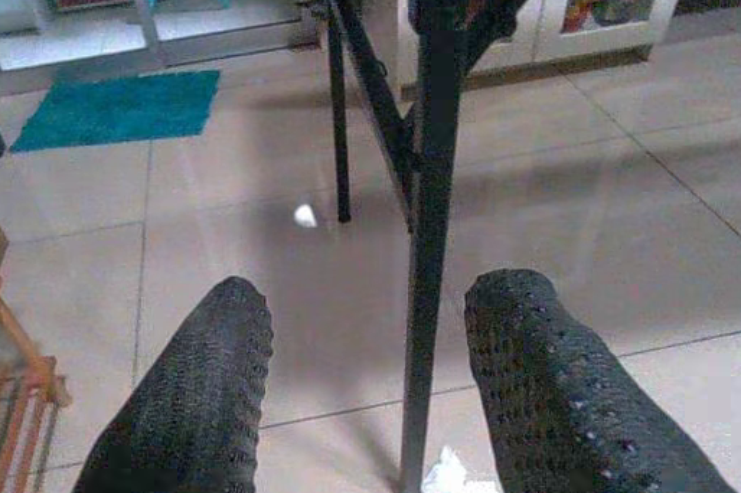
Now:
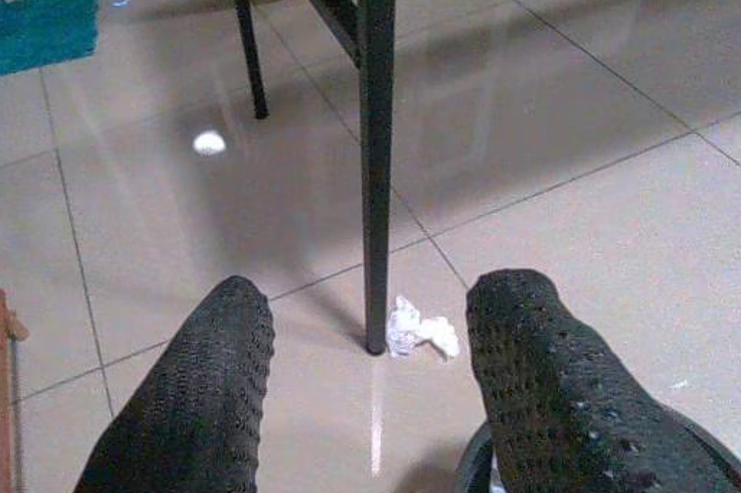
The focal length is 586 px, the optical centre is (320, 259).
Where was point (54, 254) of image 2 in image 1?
[116, 325]
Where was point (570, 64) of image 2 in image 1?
[684, 214]
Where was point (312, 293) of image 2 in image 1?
[354, 420]
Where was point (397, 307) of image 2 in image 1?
[441, 460]
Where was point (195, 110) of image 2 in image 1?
[280, 203]
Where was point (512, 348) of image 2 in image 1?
on the gripper
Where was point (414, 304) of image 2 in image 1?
[461, 461]
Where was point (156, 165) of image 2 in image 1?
[232, 252]
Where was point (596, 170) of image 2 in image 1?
[698, 341]
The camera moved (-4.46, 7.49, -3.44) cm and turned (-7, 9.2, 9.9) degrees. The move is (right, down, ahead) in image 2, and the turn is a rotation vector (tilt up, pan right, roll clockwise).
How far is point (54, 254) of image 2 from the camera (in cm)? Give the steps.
Match in image 1: (116, 325)
Lens distortion: small
Corrected for the turn = (116, 325) rotated by (7, -9.2, -9.9) degrees = (16, 300)
Disparity in y = 300 - 254 = 46 px
Pixels from centre = 300 - 259 = 41 px
Depth = (focal length * move down - pixels from centre * move ahead) / disparity = (586 * 7.49 - 41 * (-3.44)) / 46 = (4389.14 - (-141.04)) / 46 = 4530.18 / 46 = 98.5 cm
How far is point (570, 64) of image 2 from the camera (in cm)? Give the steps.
Match in image 1: (684, 214)
Lens distortion: small
Corrected for the turn = (684, 214) rotated by (7, -9.2, -9.9) degrees = (553, 97)
Disparity in y = 97 - 64 = 33 px
Pixels from centre = 97 - 259 = -162 px
Depth = (focal length * move down - pixels from centre * move ahead) / disparity = (586 * 7.49 - (-162) * (-3.44)) / 33 = (4389.14 - 557.28) / 33 = 3831.86 / 33 = 116.1 cm
